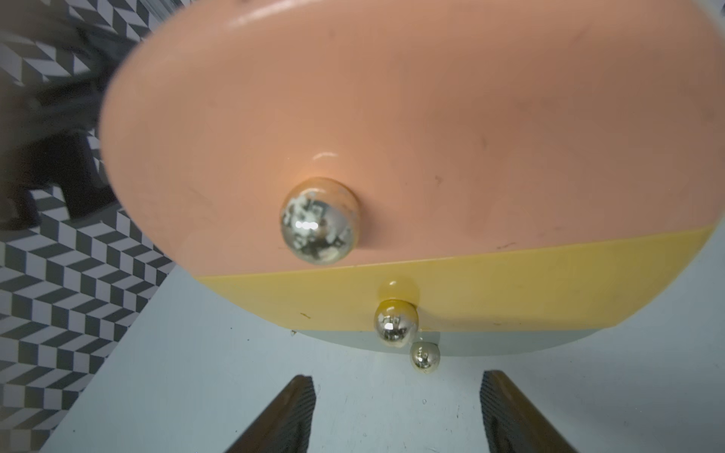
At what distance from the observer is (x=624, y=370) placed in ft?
0.63

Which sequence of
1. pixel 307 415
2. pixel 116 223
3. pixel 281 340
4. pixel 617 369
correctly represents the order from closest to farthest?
pixel 307 415 → pixel 617 369 → pixel 281 340 → pixel 116 223

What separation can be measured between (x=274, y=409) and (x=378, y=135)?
73mm

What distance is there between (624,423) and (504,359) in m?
0.08

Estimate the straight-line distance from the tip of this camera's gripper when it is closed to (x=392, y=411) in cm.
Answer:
15.7

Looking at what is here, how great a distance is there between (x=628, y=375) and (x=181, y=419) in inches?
17.21

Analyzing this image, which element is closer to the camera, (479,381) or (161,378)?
(479,381)

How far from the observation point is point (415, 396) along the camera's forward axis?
0.726ft

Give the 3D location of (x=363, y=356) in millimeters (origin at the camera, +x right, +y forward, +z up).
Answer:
(-11, 253, -114)

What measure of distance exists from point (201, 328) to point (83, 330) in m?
0.24

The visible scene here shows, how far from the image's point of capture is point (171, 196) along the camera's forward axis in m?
0.07

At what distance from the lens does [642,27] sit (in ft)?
0.14

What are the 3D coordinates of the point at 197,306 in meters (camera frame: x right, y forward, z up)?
(-0.268, 0.382, -0.101)

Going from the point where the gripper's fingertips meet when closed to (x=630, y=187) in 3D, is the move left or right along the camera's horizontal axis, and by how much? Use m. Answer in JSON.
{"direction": "right", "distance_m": 0.051}

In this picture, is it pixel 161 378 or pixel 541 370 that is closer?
pixel 541 370

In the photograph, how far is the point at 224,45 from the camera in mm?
47

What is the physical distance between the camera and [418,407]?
217 millimetres

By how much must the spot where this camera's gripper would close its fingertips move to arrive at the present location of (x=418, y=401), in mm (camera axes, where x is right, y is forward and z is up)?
(33, 124, -83)

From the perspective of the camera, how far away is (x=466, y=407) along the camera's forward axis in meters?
0.21

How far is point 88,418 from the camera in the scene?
346 millimetres

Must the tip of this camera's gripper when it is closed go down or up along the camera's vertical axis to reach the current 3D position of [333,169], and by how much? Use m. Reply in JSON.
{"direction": "up", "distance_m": 0.065}

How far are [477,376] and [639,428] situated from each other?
0.343 feet

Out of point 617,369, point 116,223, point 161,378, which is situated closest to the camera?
point 617,369

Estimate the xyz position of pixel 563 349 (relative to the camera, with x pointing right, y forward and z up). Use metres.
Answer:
(0.157, 0.210, -0.089)

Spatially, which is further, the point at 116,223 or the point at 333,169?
the point at 116,223

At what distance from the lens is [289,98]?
51 mm
